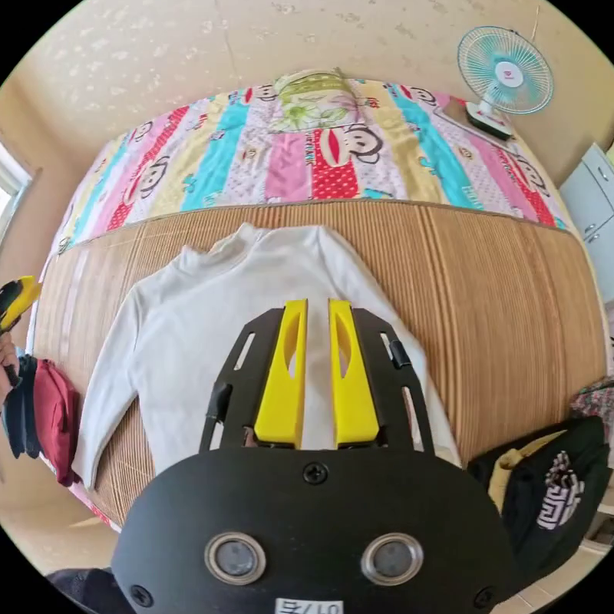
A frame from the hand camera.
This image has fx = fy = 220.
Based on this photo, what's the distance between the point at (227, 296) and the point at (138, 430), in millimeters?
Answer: 434 millimeters
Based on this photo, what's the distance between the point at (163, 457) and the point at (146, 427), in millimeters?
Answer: 87 millimeters
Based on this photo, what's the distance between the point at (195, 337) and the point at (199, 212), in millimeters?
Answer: 402 millimeters
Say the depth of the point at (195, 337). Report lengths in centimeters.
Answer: 43.6 centimeters
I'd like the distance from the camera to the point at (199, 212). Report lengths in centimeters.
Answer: 59.0 centimeters
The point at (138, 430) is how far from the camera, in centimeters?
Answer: 40.5 centimeters
